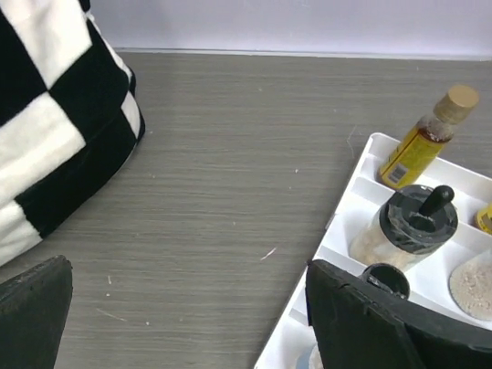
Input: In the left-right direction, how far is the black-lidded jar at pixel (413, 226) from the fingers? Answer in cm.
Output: Right: 19.9 cm
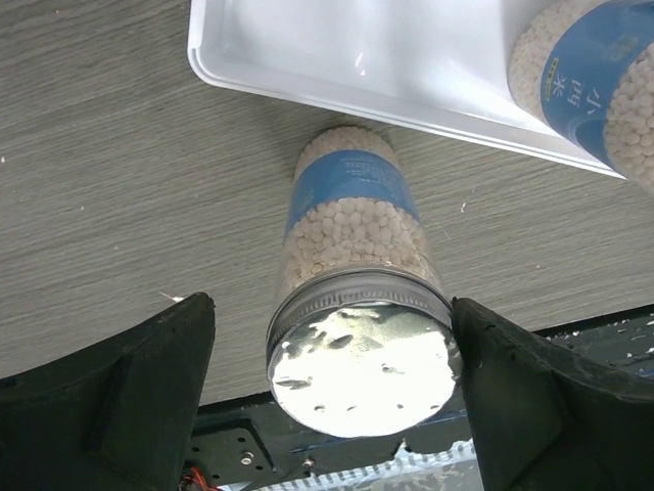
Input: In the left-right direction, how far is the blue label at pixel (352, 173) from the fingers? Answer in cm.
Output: Right: 0.8 cm
